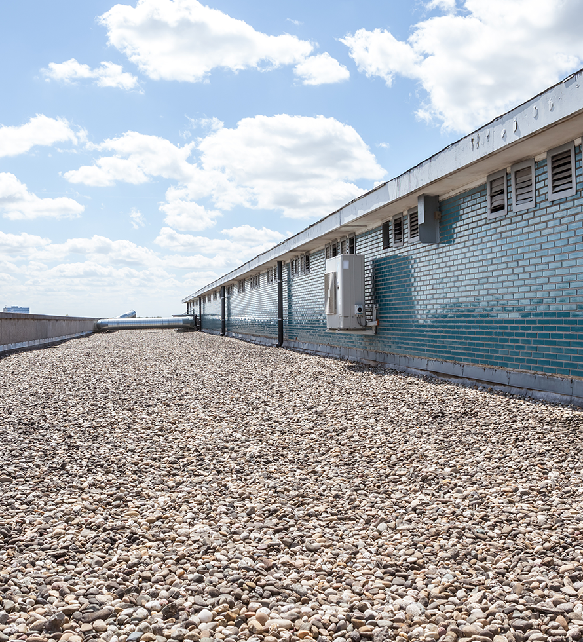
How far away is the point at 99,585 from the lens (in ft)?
8.18

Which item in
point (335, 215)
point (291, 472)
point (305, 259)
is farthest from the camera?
point (305, 259)

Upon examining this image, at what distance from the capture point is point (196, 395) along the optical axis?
25.3ft

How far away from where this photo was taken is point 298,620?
2.22 m

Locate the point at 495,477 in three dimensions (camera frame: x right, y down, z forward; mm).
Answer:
(1631, 1254, 3941)

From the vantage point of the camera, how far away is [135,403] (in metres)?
7.07

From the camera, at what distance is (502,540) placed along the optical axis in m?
2.97

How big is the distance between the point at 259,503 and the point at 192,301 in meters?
52.3

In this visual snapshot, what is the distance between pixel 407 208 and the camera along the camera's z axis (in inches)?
418

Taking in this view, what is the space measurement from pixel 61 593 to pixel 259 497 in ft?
4.91

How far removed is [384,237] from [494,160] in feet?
14.9

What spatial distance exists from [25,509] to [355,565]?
2332mm

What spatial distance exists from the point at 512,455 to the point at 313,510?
2.11 meters

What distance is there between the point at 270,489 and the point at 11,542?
1741mm

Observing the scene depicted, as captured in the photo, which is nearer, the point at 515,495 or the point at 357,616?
the point at 357,616

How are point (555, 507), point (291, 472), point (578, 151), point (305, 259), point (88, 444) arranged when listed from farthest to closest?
point (305, 259) → point (578, 151) → point (88, 444) → point (291, 472) → point (555, 507)

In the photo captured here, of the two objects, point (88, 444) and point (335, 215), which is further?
point (335, 215)

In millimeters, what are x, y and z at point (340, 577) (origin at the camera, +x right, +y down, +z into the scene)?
(260, 1347, 2590)

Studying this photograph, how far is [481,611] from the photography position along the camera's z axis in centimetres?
227

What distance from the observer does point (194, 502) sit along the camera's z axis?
3572mm

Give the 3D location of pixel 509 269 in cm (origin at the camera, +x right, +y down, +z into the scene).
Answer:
(335, -79, 759)

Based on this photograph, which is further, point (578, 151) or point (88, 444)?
point (578, 151)

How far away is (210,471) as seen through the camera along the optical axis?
167 inches
